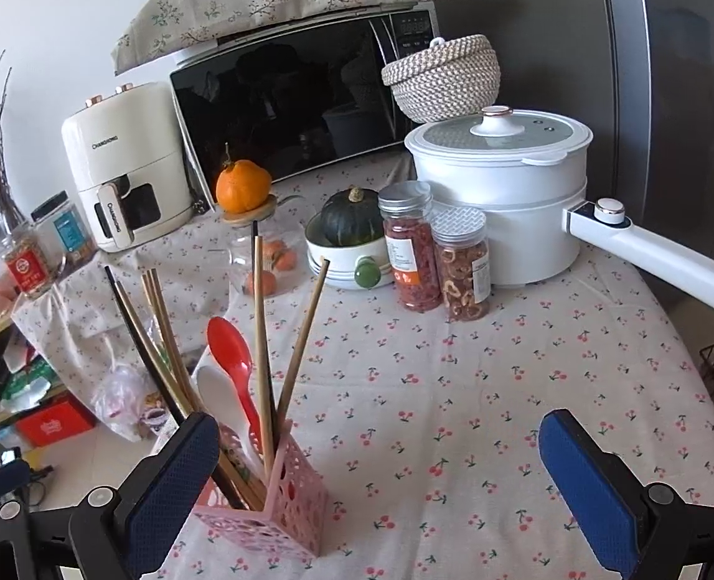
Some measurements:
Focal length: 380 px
Give me the direct distance from the white lidded electric pot at column 503, row 191 to pixel column 319, row 312. Reply in plain English.
Answer: ~273 mm
how far away is the white lidded electric pot at column 503, row 191 from the camera in this shot
Reply in plain English.
Answer: Maybe 362 mm.
Tell me the distance from the viewpoint to pixel column 281, row 567. Reply in plain English.
Answer: About 242 mm.
